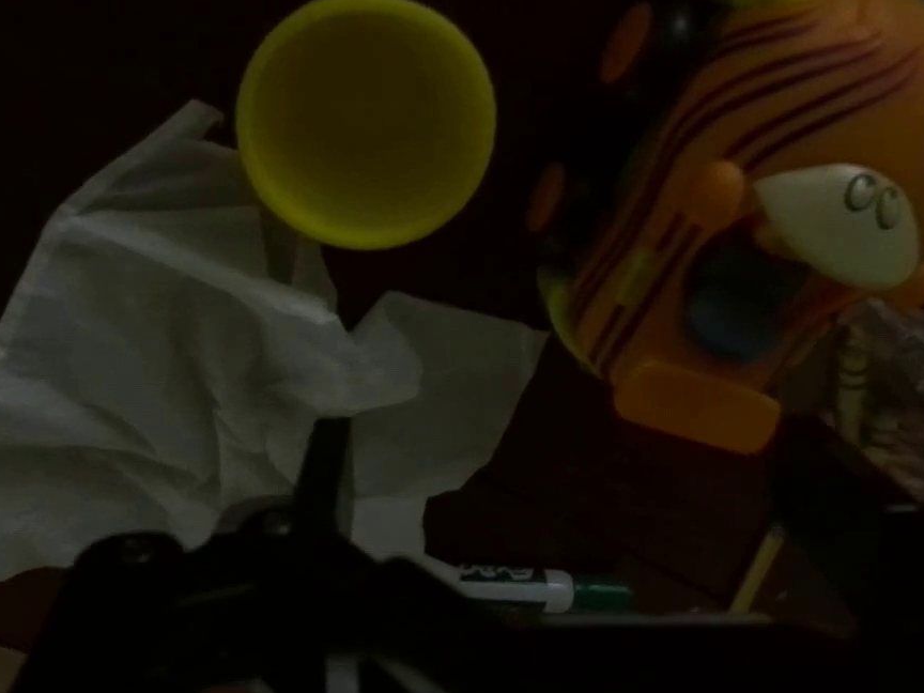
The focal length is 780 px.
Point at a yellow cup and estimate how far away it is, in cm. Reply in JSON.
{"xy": [366, 105], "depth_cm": 20.0}
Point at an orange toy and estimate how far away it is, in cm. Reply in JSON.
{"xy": [803, 180], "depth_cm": 17.1}
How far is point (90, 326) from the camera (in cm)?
22.2
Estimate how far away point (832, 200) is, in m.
0.171
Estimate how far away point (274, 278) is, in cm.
22.8
